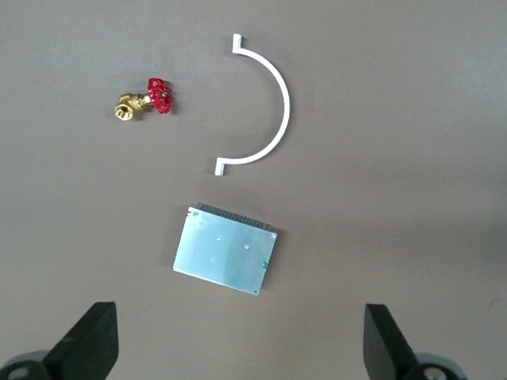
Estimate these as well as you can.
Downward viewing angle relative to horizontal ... 78°
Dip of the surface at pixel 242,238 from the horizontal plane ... 0°
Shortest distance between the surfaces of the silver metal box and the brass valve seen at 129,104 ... 15.0 centimeters
